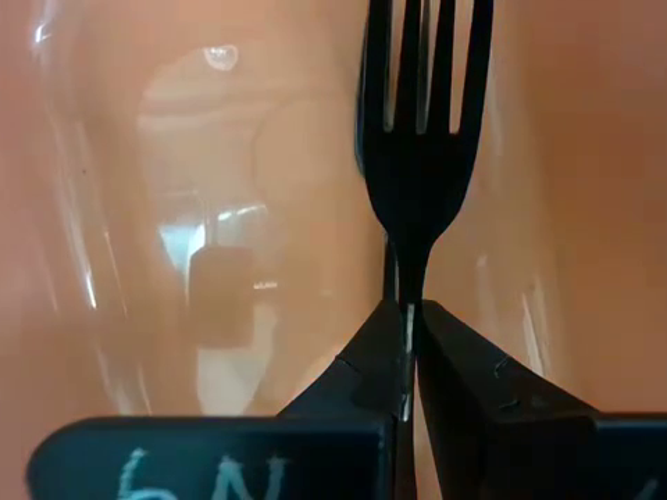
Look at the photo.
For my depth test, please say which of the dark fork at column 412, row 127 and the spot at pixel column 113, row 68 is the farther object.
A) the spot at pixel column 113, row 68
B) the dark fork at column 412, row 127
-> A) the spot at pixel column 113, row 68
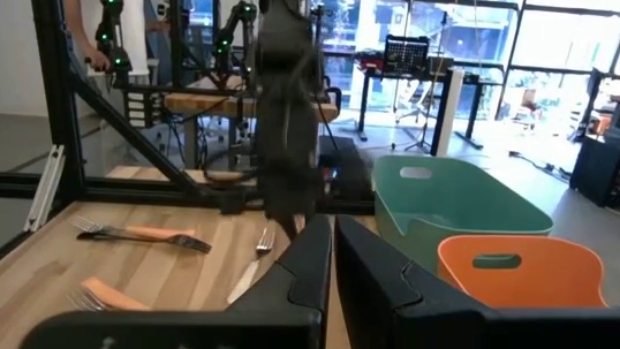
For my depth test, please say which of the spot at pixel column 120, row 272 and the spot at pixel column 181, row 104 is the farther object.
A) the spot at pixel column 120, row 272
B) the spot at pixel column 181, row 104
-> B) the spot at pixel column 181, row 104
